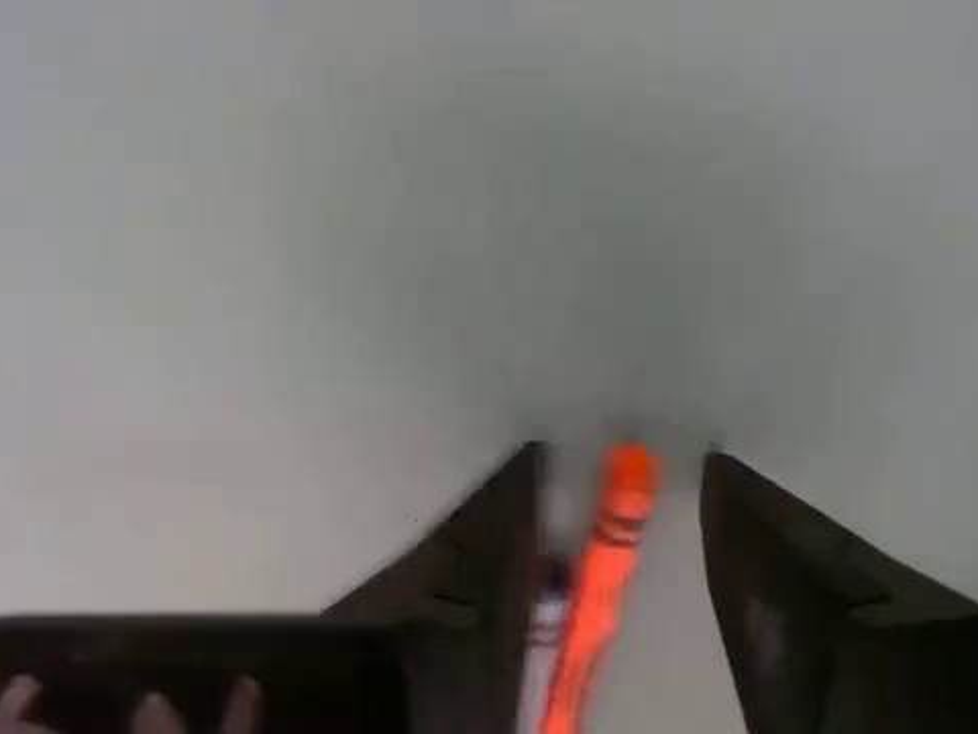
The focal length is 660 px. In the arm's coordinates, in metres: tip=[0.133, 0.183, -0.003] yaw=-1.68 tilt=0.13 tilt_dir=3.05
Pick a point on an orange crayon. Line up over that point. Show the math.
Orange crayon: at (606, 535)
Where the gripper would land: (620, 482)
Gap right in the image ≈ -0.002 m
Gap up in the image ≈ -0.009 m
Image right, in the arm's axes = (cos(yaw), sin(yaw)) = (cos(-1.68), sin(-1.68)) = (-0.109, -0.994)
Image up, in the arm's axes = (-sin(yaw), cos(yaw)) = (0.994, -0.109)
Move = gap right * image right + gap up * image up = -0.002 * (-0.109, -0.994) + (-0.009) * (0.994, -0.109) = (-0.009, 0.003) m
New position = tip + move = (0.133, 0.183) + (-0.009, 0.003) = (0.124, 0.186) m
Length of the move = sqrt((-0.009)^2 + 0.003^2) = 0.009 m
Lined up to begin with (within 0.02 m)? 0.009 < 0.02, so yes
